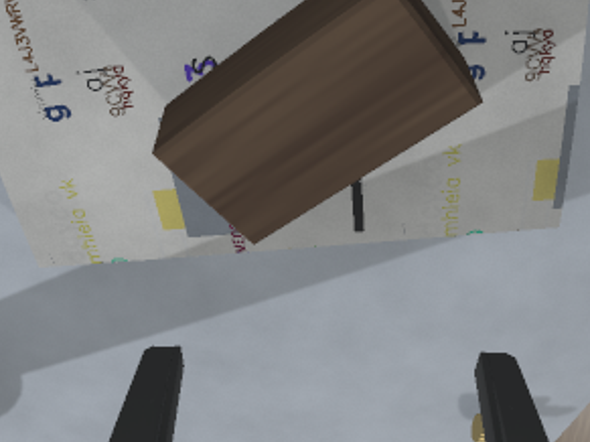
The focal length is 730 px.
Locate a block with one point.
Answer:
(317, 100)

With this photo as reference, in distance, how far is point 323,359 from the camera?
31.2cm

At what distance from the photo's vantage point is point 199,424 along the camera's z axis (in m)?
0.34

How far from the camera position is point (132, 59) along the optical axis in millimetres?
204

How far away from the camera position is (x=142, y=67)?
0.21 metres

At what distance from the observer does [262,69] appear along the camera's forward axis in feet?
0.58

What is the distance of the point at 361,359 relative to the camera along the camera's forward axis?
0.31 m

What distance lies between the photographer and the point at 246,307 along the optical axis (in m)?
0.29
